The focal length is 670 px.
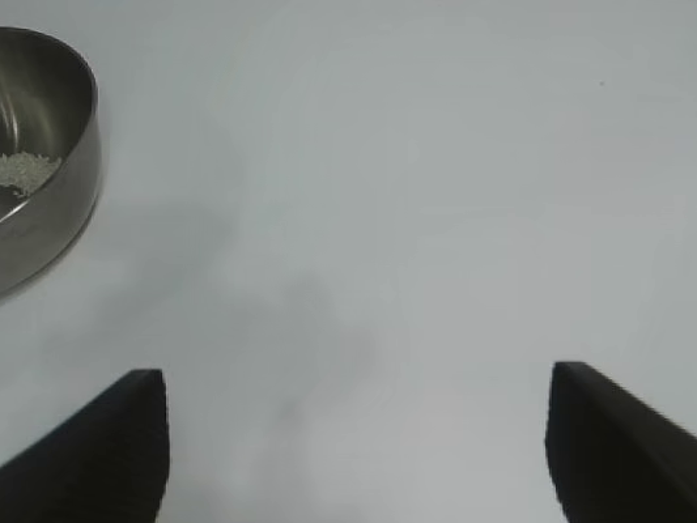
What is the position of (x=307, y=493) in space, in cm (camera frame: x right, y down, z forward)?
(-1.9, 10.7, 31.3)

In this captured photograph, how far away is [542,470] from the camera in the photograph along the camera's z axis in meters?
0.321

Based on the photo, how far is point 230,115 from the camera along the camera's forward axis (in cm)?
49.1

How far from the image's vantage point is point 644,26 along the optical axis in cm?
56.3

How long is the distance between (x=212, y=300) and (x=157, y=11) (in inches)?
12.85

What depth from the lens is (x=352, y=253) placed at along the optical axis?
406mm

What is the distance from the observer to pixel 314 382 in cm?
35.0

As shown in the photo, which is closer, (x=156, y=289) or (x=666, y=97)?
(x=156, y=289)

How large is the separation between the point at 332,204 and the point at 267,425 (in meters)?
0.156

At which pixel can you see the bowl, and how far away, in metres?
(0, 154), 0.448 metres

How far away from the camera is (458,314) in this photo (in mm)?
378

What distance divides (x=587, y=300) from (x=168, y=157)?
0.287 m

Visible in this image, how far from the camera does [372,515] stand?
1.007ft

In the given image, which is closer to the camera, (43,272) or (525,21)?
(43,272)

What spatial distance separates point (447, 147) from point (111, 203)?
229mm

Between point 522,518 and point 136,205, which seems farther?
point 136,205

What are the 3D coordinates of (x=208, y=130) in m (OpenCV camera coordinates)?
(-0.101, -0.095, 0.480)

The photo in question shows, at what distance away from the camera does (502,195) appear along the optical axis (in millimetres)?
437
